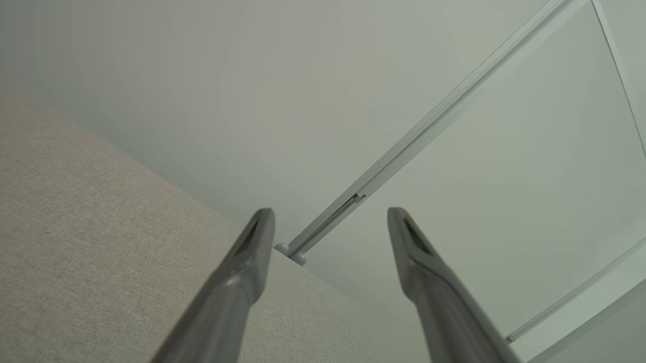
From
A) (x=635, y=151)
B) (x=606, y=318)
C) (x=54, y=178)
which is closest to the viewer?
(x=54, y=178)

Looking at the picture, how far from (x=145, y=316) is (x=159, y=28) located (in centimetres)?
55.0

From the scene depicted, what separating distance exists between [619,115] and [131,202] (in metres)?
1.237

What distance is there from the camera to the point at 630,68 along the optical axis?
73.1 centimetres

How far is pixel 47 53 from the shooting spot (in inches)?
21.74

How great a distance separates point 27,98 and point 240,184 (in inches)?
16.44

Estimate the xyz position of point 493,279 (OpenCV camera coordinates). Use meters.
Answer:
(0.642, 0.370, 1.008)

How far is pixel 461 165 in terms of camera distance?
2.596ft

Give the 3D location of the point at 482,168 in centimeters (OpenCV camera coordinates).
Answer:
(46.7, -3.8, 80.5)

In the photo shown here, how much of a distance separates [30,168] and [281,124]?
46.1cm

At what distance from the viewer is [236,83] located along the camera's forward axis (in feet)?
2.049

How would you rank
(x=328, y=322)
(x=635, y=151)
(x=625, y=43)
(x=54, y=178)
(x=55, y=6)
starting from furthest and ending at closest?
(x=635, y=151) → (x=625, y=43) → (x=55, y=6) → (x=328, y=322) → (x=54, y=178)

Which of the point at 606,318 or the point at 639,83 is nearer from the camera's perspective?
the point at 639,83

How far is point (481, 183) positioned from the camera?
0.826 metres

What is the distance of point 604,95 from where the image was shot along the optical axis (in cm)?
76.1

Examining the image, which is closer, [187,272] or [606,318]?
[187,272]

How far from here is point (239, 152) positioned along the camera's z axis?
686mm

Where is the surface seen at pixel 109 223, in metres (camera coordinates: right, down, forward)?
(-0.210, 0.042, 0.283)

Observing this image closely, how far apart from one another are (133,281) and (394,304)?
3.043ft

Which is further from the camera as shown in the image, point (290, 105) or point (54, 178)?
point (290, 105)

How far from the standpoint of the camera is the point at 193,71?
1.981ft

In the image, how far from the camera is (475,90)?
27.73 inches

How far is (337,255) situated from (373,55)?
561mm
